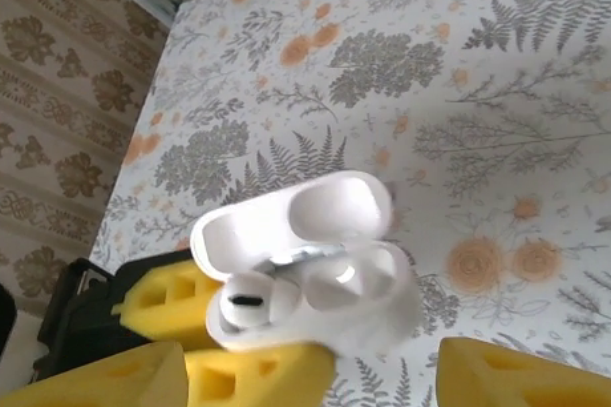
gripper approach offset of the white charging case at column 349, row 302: 39 millimetres.
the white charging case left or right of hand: Right.
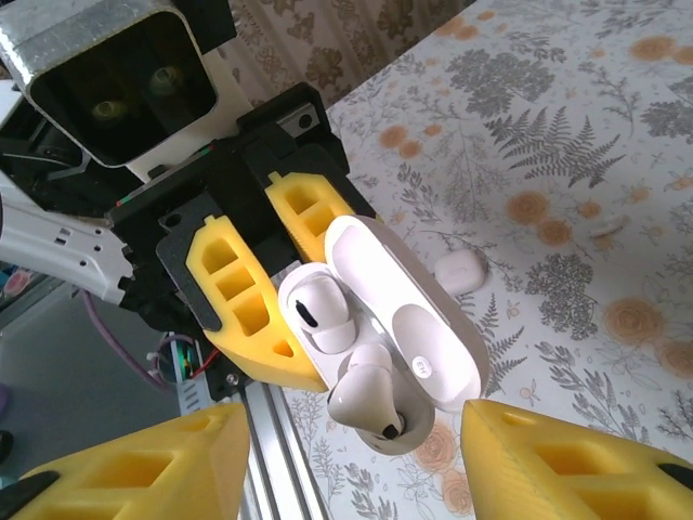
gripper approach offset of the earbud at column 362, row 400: 7 millimetres.
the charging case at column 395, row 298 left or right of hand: Right.
